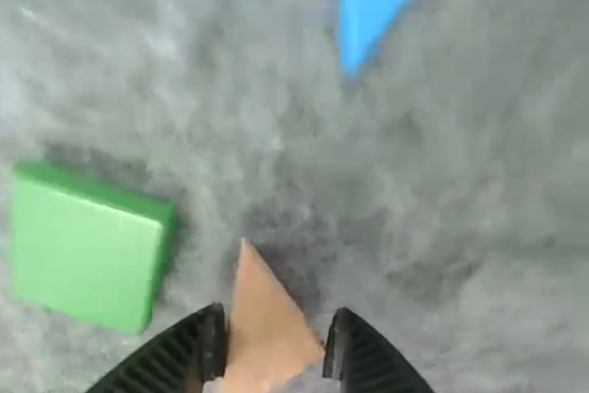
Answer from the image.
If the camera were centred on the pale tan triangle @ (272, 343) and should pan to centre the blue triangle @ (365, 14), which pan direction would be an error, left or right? left
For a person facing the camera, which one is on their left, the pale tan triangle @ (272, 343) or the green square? the pale tan triangle
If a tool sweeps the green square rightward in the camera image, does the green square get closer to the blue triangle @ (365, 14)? yes
